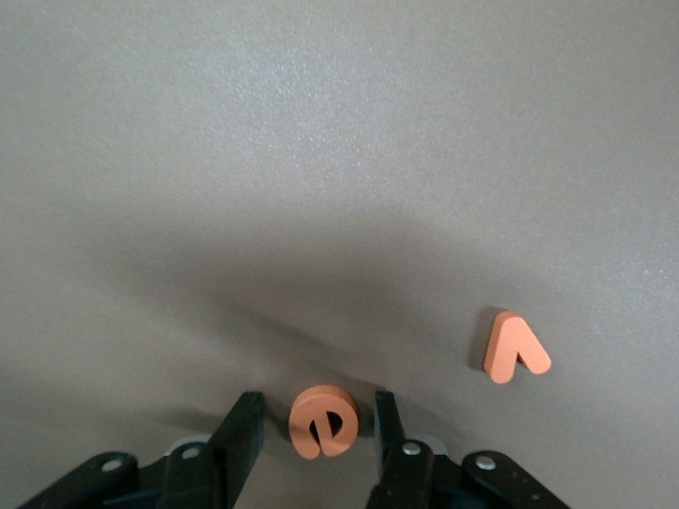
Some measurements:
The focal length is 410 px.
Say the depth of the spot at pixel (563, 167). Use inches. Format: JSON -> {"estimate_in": 5.7}
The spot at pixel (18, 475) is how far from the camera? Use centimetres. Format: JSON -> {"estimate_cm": 15.5}
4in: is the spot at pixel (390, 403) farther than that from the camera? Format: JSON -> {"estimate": true}
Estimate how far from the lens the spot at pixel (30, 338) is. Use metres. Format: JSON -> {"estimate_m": 0.147}
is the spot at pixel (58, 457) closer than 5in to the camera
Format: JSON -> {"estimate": false}
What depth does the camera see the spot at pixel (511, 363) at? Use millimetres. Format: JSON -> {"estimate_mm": 148}
